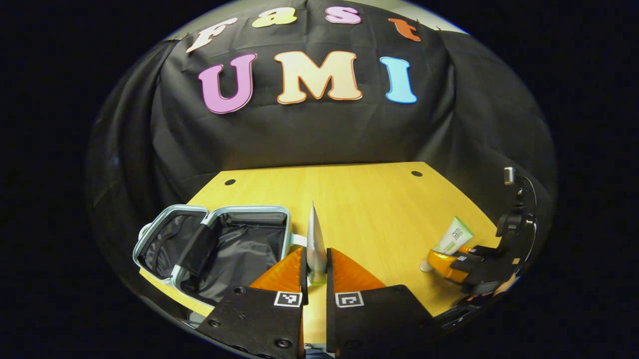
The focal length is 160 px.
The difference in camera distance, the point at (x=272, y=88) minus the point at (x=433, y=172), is -11.7 centimetres.
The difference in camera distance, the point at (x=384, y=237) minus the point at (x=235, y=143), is -29.7 centimetres.
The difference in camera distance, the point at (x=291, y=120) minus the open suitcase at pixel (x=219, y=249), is 31.8 centimetres.
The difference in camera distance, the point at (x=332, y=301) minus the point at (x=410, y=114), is -55.1 centimetres.
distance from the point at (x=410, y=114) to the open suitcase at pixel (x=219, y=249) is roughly 92.8 centimetres
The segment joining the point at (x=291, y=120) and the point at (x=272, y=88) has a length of 18.2 centimetres.
